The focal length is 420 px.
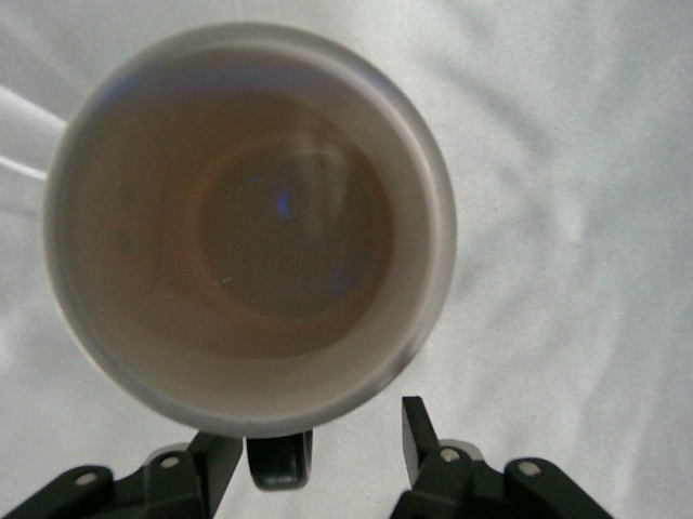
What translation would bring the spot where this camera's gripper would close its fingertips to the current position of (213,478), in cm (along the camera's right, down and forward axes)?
(-2.9, 0.5, -4.1)

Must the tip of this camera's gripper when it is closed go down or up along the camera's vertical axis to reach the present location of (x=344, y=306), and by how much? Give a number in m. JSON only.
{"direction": "up", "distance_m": 0.042}

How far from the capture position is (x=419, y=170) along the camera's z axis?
154mm

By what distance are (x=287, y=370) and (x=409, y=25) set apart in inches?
6.03

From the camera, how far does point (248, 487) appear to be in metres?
0.19

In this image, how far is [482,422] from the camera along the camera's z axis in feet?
0.63

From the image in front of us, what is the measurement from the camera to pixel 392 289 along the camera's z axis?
0.459 ft

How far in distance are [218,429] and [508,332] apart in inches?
5.56

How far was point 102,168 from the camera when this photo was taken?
100 millimetres

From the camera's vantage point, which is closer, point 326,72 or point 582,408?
point 326,72

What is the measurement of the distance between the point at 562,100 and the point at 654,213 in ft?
0.22

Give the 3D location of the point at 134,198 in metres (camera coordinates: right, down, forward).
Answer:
(-0.058, -0.017, 0.113)

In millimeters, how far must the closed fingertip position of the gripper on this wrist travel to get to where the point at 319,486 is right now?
50

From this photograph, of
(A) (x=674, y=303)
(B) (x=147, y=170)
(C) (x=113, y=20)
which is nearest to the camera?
(B) (x=147, y=170)

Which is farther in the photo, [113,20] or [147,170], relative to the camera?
[113,20]

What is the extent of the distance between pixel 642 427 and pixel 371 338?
6.46 inches

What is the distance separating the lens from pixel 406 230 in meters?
0.14

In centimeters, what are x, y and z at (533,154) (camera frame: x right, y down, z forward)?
(8.2, -4.8, 18.6)

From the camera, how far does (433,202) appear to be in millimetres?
166

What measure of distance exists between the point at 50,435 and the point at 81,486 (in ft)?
0.35

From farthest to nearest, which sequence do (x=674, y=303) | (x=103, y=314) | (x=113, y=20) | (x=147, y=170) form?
(x=674, y=303) → (x=113, y=20) → (x=147, y=170) → (x=103, y=314)

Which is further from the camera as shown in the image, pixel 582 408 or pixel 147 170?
pixel 582 408

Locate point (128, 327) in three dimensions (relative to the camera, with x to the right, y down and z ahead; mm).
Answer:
(-52, 16, 99)

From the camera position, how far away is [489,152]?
185mm

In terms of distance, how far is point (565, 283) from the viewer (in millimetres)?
190

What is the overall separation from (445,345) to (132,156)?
144 mm

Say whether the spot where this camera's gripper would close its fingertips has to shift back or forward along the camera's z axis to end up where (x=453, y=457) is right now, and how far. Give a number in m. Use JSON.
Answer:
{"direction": "back", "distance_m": 0.053}
